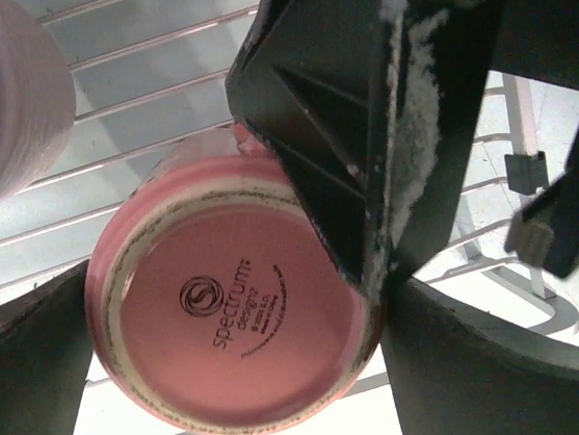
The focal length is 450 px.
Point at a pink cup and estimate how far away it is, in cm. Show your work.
Position in the image: (233, 326)
Edges: (138, 190), (299, 422)
Size in pixels = sqrt((299 - 138)^2 + (422 - 190)^2) = 282 px
Physical size ≈ 7.4 cm
Depth = focal length * physical size / size in pixels = 450 * 7.4 / 282 = 11.8 cm
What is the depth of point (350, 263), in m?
0.08
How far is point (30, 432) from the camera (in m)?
0.09
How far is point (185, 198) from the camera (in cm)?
10.7
